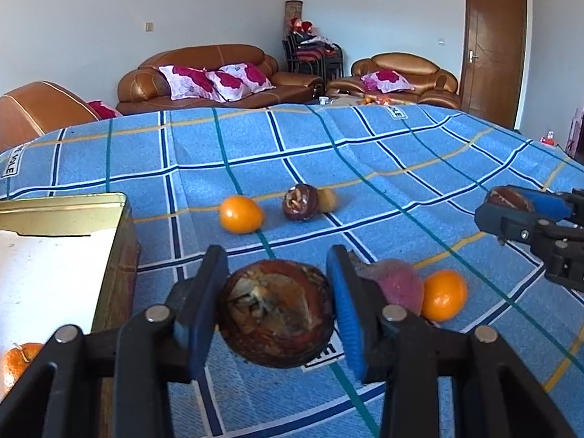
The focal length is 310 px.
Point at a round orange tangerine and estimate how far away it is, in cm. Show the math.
Location: (240, 214)
Opposite edges: (219, 214), (263, 214)
Apparent size = 263 − 219 = 44 px
Physical size ≈ 4.1 cm
Distance = focal length × physical size / apparent size = 310 × 4.1 / 44 = 28.9 cm
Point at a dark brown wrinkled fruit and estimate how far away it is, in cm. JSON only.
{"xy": [275, 311], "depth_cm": 9.2}
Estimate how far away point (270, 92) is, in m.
3.010
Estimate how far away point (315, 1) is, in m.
4.097
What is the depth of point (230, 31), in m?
3.458
